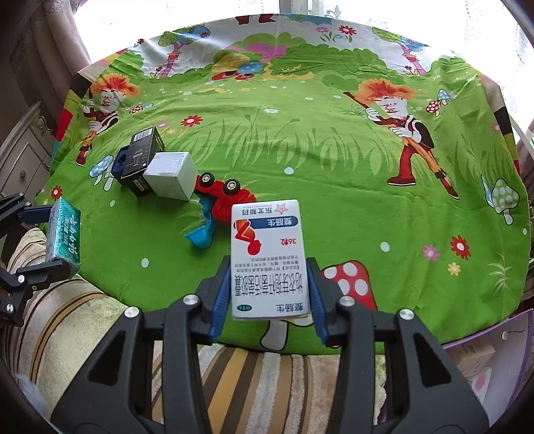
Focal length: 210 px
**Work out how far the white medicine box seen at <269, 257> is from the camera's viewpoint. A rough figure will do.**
Somewhere near 11 cm.

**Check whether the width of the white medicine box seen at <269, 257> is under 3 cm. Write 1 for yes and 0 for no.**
0

